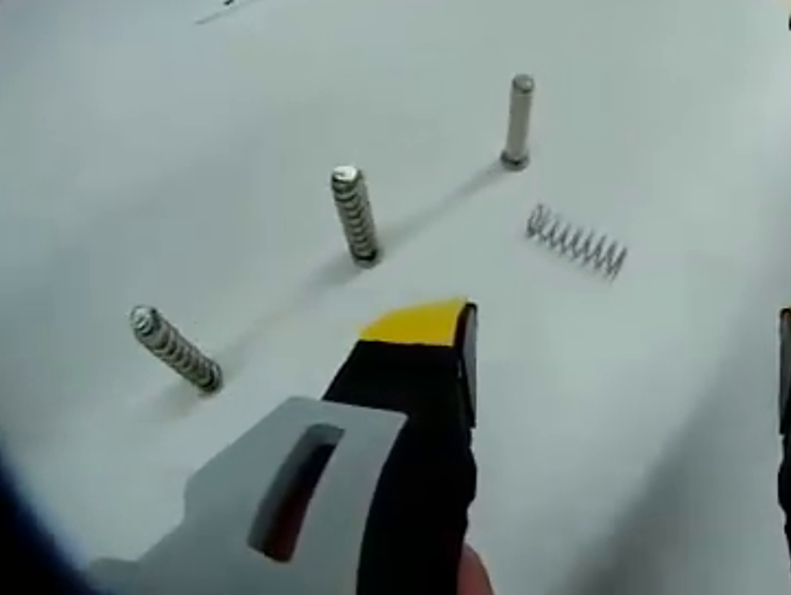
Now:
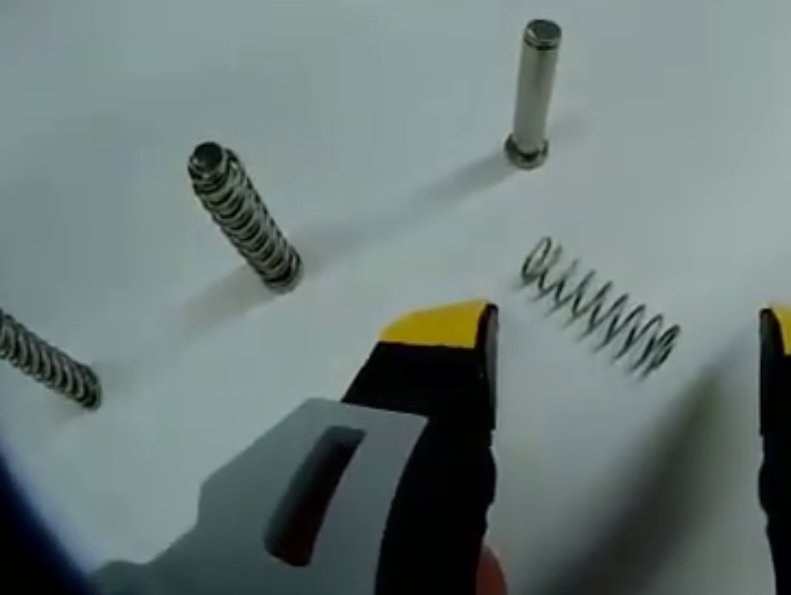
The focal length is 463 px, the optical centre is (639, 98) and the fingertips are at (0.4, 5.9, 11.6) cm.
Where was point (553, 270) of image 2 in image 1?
[547, 223]
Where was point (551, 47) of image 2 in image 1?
[530, 90]
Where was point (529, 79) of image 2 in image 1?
[517, 113]
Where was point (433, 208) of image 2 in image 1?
[457, 201]
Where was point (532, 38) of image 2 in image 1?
[517, 87]
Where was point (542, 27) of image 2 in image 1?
[523, 79]
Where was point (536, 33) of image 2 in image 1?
[520, 83]
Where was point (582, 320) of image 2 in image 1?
[568, 250]
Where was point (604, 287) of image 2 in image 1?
[579, 230]
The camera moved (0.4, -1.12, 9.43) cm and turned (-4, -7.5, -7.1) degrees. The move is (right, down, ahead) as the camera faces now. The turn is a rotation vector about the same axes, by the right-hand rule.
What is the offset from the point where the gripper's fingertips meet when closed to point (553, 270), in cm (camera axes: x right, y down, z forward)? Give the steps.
In image 1: (547, 223)
Lens distortion: small
With the camera's turn undone = (547, 223) rotated by (4, 7.5, 7.1) degrees = (597, 179)
Shift in y = 179 - 270 = -91 px
Pixels from centre = 179 - 98 = 81 px
Depth = (focal length × move down - pixels from centre × move ahead) / shift = (463 × (-1.12) - 81 × 9.43) / (-91) = (-518.56 - 763.83) / (-91) = -1282.39 / (-91) = 14.1 cm
Right of the camera ≈ -2.8 cm
Down from the camera ≈ 5.6 cm
Offset = (right, down, depth) - fingertips = (-2.8, 5.6, 14.1) - (0.4, 5.9, 11.6) = (-3.2, -0.3, 2.5) cm
Between the fingers? no
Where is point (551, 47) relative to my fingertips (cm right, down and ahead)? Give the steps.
In image 1: (530, 90)
Lens distortion: small
With the camera's turn undone = (530, 90) rotated by (4, 7.5, 7.1) degrees = (596, 49)
Shift in x = 596 - 551 = 45 px
Pixels from centre = 596 - 639 = -43 px
Depth = (focal length × move right - pixels from centre × move ahead) / shift = (463 × 0.4 - (-43) × 9.43) / 45 = (185.2 - (-405.49)) / 45 = 590.69 / 45 = 13.1 cm
Right of the camera = (x - centre x) × depth / focal length = (551 - 639) × 13.1 / 463 = -2.5 cm
Down from the camera = (y - centre y) × depth / focal length = (47 - 98) × 13.1 / 463 = -1.4 cm
Offset = (right, down, depth) - fingertips = (-2.5, -1.4, 13.1) - (0.4, 5.9, 11.6) = (-2.9, -7.3, 1.5) cm
Between the fingers? no
